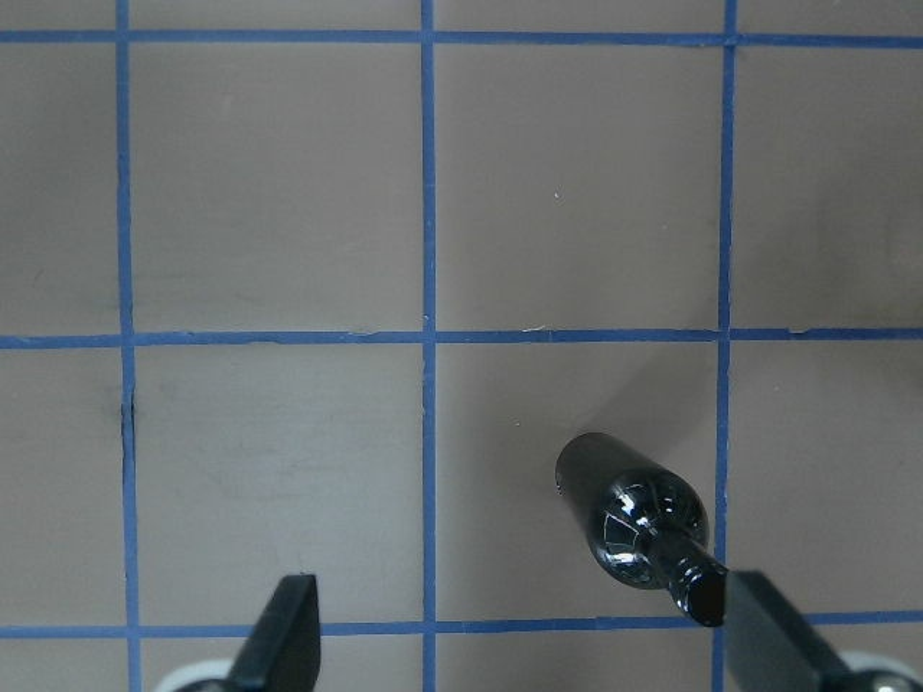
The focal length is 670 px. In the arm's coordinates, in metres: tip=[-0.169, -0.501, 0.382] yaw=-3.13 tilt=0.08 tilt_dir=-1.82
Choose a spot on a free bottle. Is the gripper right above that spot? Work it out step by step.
Free bottle: at (635, 528)
Spot straight below the gripper: (471, 406)
Gap right in the picture: about 0.086 m
Gap up in the picture: about -0.050 m
Picture right, in the arm's axes = (cos(yaw), sin(yaw)) = (cos(-3.13), sin(-3.13)) = (-1.000, -0.012)
Picture up, in the arm's axes = (-sin(yaw), cos(yaw)) = (0.012, -1.000)
Move = gap right * picture right + gap up * picture up = 0.086 * (-1.000, -0.012) + (-0.050) * (0.012, -1.000) = (-0.087, 0.049) m
Goal = tip + move = (-0.169, -0.501) + (-0.087, 0.049) = (-0.256, -0.452) m
Distance to move = sqrt((-0.087)^2 + 0.049^2) = 0.100 m
Lined up (within 0.02 m)? 0.100 >= 0.02, so no
